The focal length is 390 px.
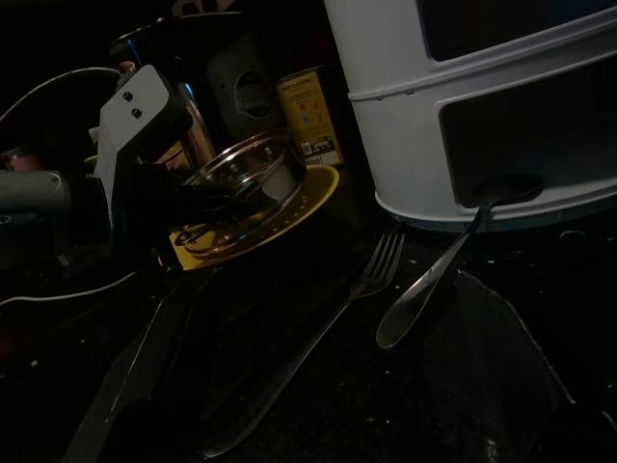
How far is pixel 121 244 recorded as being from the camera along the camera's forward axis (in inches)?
11.10

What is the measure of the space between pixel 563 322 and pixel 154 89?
0.835 feet

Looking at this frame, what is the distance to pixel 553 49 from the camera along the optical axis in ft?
0.676

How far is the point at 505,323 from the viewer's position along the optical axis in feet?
0.270

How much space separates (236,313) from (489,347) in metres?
0.222

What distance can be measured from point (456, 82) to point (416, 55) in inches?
1.22

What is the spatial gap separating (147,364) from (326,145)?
1.802 feet

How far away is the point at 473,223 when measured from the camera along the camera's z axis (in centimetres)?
25.8

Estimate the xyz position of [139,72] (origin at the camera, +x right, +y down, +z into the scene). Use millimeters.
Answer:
(-106, -96, 246)

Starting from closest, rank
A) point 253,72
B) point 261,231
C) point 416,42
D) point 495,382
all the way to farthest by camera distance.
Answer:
point 495,382 → point 416,42 → point 261,231 → point 253,72

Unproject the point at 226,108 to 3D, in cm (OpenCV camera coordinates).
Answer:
(-11.3, -16.3, 54.6)

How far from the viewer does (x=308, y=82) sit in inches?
22.24

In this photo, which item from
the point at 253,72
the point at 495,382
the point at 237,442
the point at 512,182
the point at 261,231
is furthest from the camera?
the point at 253,72

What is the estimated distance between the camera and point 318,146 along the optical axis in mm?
600

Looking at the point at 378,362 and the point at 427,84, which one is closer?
the point at 378,362

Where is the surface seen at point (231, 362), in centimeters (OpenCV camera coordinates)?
(-4.5, 8.3, 23.4)

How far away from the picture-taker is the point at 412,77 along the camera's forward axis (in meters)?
0.252

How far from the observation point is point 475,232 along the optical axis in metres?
0.271

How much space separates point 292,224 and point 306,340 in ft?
0.435

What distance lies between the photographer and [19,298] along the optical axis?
0.493 m

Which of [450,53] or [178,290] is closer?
[178,290]

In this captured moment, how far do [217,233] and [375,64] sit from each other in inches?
7.51
